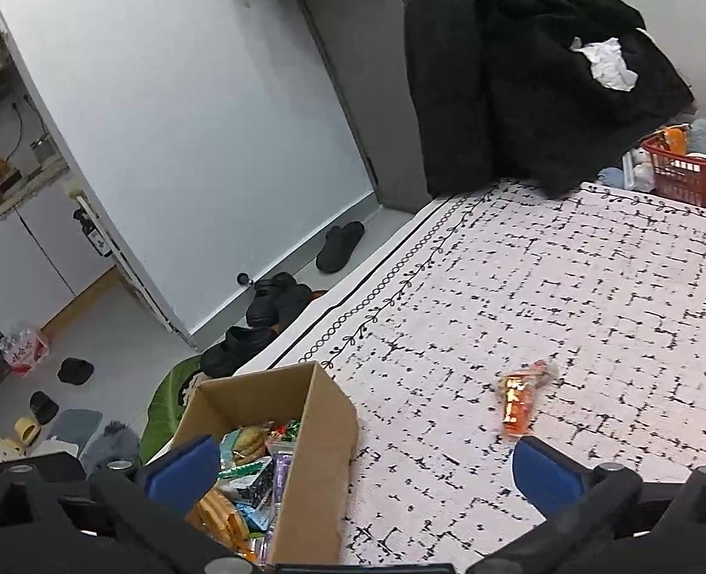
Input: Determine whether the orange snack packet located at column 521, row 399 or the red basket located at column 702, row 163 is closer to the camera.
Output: the orange snack packet
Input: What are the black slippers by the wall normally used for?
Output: They are normally worn on the feet for walking around.
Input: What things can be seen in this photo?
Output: There is an open cardboard box of packets, an orange packet on a patterned cloth, a red basket, dark fabric, several shoes and parts of a gripper.
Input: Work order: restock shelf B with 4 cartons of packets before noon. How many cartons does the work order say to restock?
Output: The work order says to restock 4 cartons.
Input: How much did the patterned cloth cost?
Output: Can't tell from the photo.
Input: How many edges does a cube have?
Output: Twelve edges.
